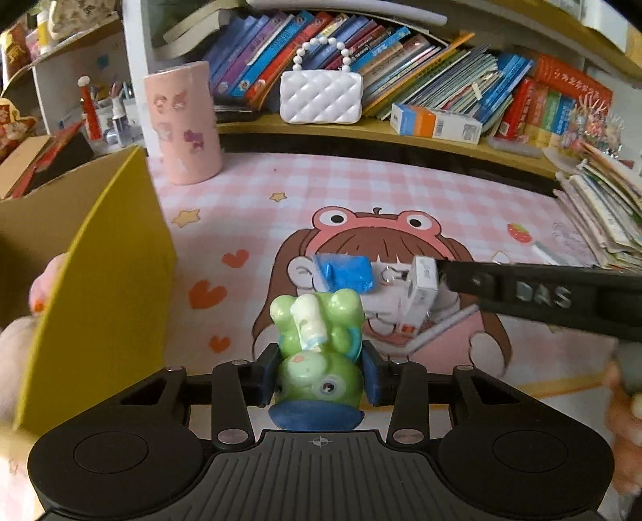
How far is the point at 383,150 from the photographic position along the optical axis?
1.489ft

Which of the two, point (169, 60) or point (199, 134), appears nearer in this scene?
point (199, 134)

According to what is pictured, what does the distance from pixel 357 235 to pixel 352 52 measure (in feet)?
1.087

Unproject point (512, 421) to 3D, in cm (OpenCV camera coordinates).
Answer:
(4.8, 3.7, 5.8)

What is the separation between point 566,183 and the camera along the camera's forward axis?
1.215ft

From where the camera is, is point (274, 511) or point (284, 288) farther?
point (284, 288)

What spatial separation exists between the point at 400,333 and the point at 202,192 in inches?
11.76

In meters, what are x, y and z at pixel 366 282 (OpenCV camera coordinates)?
(0.035, 0.004, 0.236)

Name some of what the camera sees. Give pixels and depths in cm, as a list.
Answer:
- carton (433, 122): 40.2 cm
- pink cup (183, 120): 31.0 cm
- white purse (321, 95): 39.4 cm
- yellow cardboard box (92, 280): 11.8 cm
- small white box (421, 296): 19.2 cm
- blue packet (346, 273): 23.6 cm

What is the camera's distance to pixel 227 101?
17.52 inches

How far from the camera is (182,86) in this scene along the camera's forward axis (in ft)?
0.919

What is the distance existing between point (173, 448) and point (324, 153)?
47.0 cm

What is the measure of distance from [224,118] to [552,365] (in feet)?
1.861

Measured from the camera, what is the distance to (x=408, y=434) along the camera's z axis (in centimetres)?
6.1

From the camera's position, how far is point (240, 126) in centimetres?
43.7

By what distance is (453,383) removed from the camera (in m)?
0.088

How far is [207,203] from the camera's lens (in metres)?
0.341

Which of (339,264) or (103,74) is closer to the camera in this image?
(339,264)
